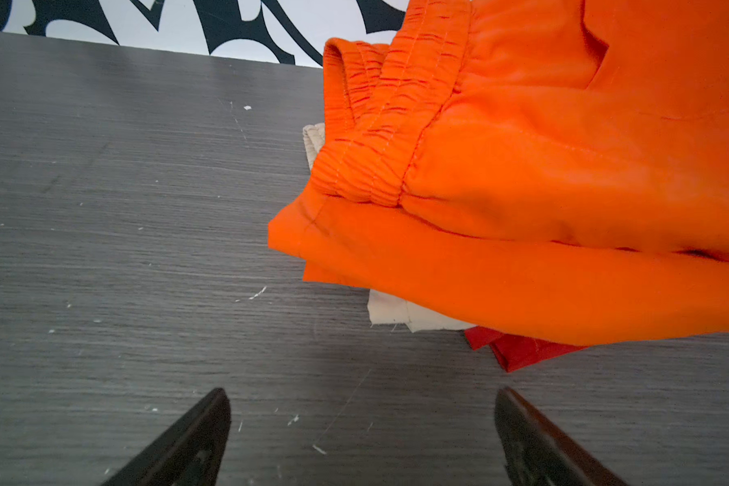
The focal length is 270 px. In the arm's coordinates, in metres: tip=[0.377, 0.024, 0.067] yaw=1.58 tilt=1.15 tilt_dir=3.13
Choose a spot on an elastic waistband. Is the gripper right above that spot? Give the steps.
Elastic waistband: at (385, 99)
Where the gripper would land: (355, 426)
Offset right in the picture ≈ 0.011 m
Offset up in the picture ≈ 0.133 m
Picture right, in the arm's axes = (cos(yaw), sin(yaw)) = (cos(1.58), sin(1.58)) = (-0.009, 1.000)
Picture up, in the arm's axes = (-sin(yaw), cos(yaw)) = (-1.000, -0.009)
Move = offset right × picture right + offset up × picture up = 0.011 × (-0.009, 1.000) + 0.133 × (-1.000, -0.009) = (-0.133, 0.010) m
Target = tip + move = (0.377, 0.024) + (-0.133, 0.010) = (0.244, 0.034) m
Distance to move = √((-0.133)² + 0.010²) = 0.133 m
Lined up (within 0.02 m)? 0.133 ≥ 0.02, so no
